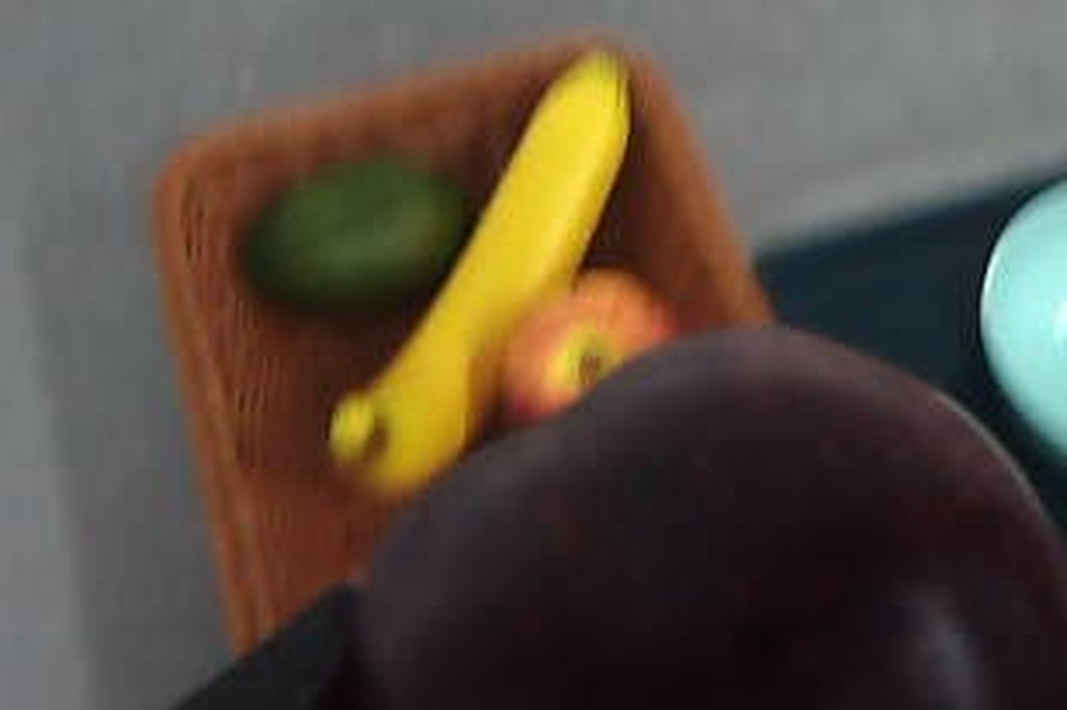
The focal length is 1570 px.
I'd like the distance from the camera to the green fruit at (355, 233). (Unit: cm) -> 57.4 centimeters
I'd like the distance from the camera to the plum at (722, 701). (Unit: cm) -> 9.1 centimeters
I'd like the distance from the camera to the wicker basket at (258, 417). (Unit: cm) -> 55.3 centimeters
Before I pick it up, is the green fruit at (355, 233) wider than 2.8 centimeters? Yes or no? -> yes
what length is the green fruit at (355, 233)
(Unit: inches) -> 3.4 inches
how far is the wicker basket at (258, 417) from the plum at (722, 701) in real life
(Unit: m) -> 0.492 meters
